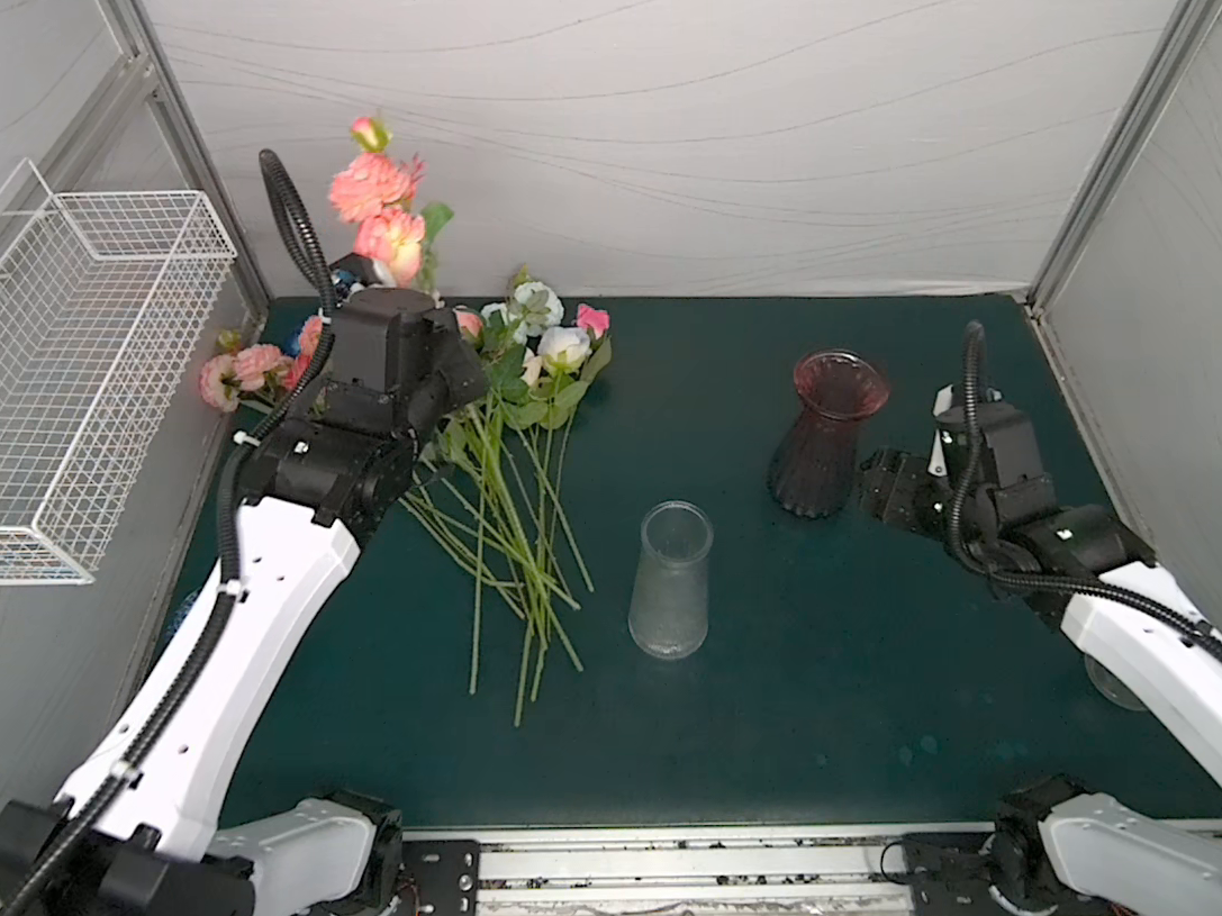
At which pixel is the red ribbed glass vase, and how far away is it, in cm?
(816, 481), 95.0 cm
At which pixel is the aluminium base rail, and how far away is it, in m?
(614, 880), 0.764 m
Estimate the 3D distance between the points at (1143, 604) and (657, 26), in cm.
75.1
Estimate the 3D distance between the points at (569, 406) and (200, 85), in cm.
60.2
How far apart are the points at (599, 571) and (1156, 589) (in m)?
0.579
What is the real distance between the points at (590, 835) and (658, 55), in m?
0.836
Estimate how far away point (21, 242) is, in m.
0.738
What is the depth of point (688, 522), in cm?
78.4
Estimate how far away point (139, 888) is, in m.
0.367
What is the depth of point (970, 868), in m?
0.756
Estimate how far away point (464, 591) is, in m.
0.921
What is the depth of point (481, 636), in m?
0.894
